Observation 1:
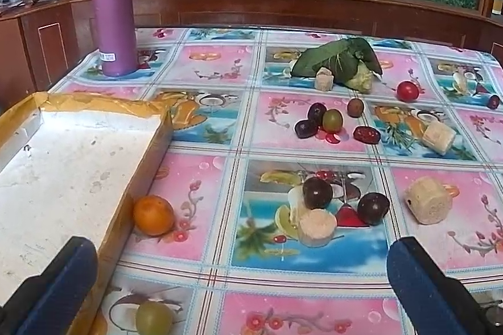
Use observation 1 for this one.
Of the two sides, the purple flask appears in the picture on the left.
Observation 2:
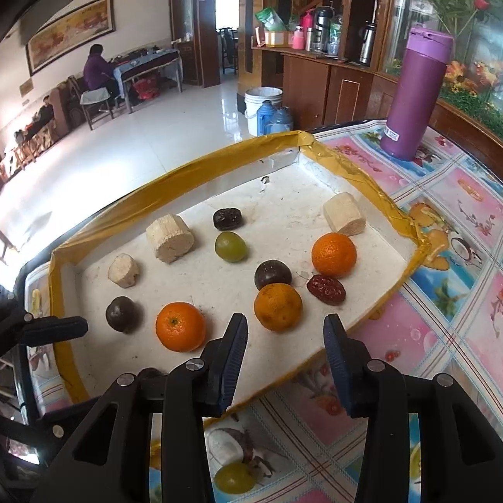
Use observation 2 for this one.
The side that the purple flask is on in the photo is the right.
